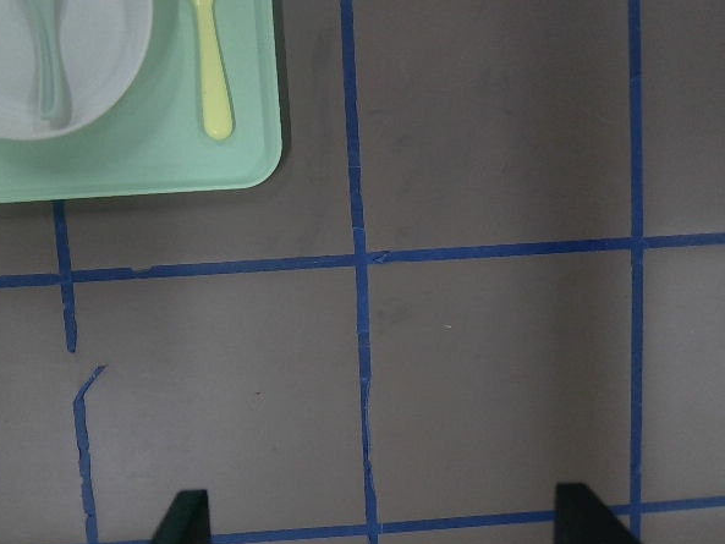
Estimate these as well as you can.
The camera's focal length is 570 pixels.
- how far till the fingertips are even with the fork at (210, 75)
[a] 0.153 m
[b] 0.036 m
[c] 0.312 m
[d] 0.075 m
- c
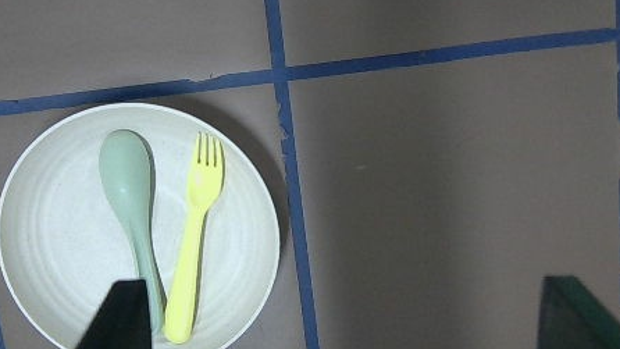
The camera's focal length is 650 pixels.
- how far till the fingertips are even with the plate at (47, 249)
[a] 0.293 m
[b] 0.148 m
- a
